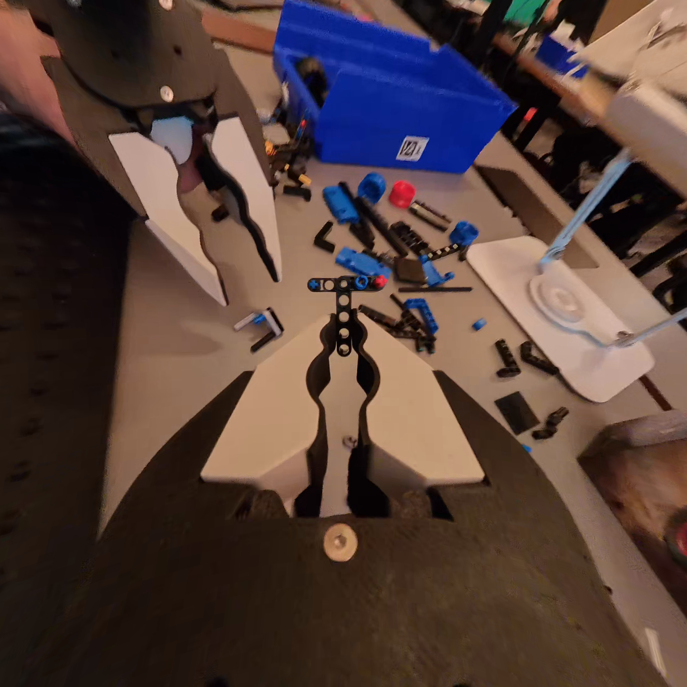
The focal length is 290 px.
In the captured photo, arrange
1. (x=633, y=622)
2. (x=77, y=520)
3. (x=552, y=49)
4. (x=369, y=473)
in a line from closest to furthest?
(x=369, y=473) → (x=77, y=520) → (x=633, y=622) → (x=552, y=49)

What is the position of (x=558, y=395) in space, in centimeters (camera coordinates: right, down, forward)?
(21.1, 5.2, 28.4)

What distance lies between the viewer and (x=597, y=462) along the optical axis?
235 mm

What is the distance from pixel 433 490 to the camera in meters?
0.06

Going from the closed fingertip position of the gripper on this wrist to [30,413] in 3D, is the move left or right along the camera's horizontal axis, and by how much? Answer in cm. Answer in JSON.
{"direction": "left", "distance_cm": 16.3}

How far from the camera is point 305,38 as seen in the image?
1.371 feet

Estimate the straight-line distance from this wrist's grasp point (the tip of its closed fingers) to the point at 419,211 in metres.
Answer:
0.29

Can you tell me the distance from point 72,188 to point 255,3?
1.878 feet

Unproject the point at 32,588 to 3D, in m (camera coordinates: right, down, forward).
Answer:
(-0.130, 0.102, 0.120)

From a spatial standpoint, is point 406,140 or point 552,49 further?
point 552,49

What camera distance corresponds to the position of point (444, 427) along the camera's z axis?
75 mm

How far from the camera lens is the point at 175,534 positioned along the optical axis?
54 mm

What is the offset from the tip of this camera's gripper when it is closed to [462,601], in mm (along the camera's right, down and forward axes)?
(17, 53, -109)

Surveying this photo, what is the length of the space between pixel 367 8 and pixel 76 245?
1127 mm

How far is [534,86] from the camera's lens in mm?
1822

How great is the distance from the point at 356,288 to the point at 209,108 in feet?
0.50

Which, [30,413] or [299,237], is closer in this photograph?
[30,413]

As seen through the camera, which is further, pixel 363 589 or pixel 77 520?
pixel 77 520

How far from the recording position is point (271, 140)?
319 millimetres

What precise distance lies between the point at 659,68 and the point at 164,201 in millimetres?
399

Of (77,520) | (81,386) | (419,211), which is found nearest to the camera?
(77,520)

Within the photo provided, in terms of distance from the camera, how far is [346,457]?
0.20 m

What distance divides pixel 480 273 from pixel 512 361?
4.87 inches

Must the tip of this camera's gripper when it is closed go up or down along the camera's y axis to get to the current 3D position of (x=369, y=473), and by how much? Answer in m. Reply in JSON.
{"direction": "down", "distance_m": 0.049}

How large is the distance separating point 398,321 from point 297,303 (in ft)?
0.31

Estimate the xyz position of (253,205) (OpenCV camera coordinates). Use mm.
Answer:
(-60, -92, 192)

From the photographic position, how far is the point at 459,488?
0.203 feet
